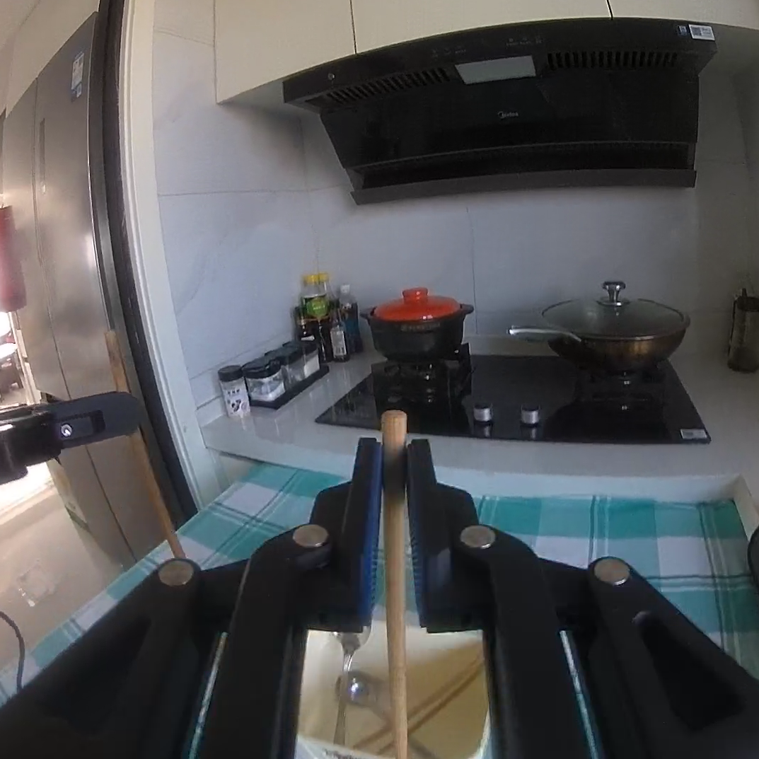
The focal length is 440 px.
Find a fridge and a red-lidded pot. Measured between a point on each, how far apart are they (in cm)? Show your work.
Fridge: pixel (49, 143), depth ~ 82.2 cm
Red-lidded pot: pixel (419, 325), depth ~ 88.1 cm
Offset across the image ~ 110.2 cm
Depth offset = 88.1 - 82.2 = 5.9 cm
Straight-line distance = sqrt(offset across the image**2 + depth offset**2) = sqrt(110.2**2 + 5.9**2) = 110.4 cm
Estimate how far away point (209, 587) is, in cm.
6.4
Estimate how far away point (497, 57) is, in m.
0.66
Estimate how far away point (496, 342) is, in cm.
116.1
